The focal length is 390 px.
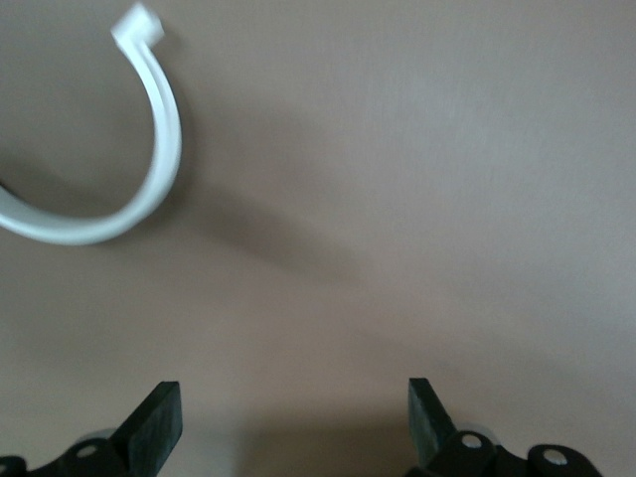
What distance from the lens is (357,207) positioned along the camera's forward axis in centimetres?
28.8

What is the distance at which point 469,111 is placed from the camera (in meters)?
0.266

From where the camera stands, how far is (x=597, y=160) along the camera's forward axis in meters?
0.279

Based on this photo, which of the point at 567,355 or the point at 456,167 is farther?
the point at 567,355

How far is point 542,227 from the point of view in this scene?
0.296 meters

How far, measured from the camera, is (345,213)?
289 mm

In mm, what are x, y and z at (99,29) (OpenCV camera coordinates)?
(-142, -137, 245)

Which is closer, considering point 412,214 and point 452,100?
point 452,100

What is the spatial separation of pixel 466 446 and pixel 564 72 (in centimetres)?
26.4

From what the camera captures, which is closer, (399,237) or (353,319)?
(399,237)

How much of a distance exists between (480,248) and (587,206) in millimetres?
85

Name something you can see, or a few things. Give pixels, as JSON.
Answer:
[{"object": "white curved hook", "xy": [148, 180]}]

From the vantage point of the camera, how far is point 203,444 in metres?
0.362

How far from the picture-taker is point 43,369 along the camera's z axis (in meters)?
0.330

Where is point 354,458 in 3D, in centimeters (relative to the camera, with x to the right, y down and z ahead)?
(3.2, 20.9, 37.0)

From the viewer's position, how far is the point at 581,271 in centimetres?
30.9

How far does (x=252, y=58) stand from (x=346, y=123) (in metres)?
0.075

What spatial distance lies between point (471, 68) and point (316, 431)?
1.078 feet
